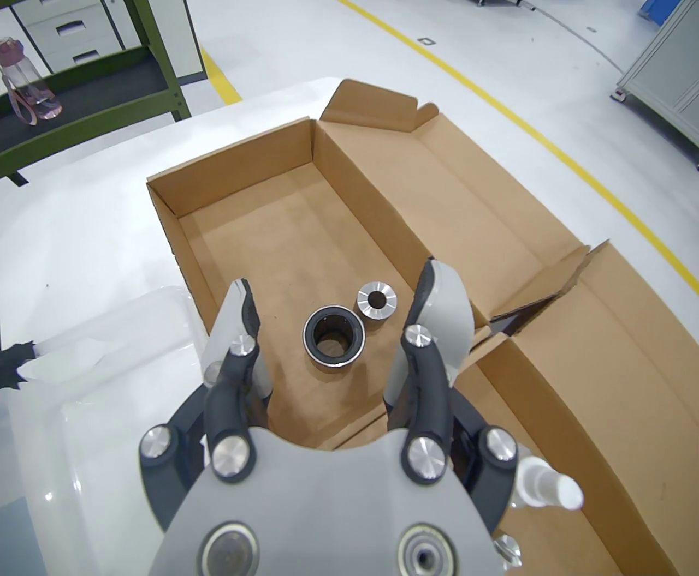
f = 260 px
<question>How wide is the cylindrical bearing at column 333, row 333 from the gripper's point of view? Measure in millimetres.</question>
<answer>51 mm.</answer>
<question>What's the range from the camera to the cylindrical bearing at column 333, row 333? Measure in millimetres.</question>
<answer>252 mm.</answer>
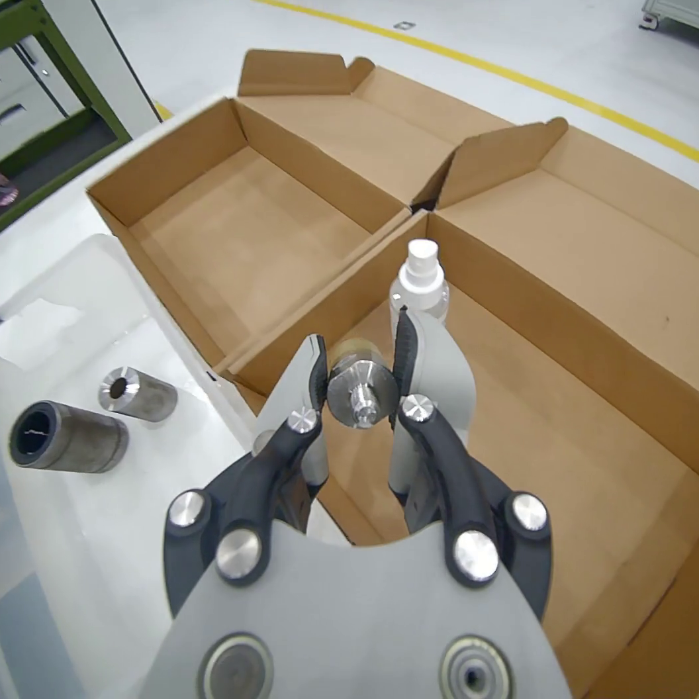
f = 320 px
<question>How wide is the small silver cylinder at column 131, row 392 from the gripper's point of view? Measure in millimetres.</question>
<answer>38 mm.</answer>
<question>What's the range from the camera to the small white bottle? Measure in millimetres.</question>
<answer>181 mm.</answer>
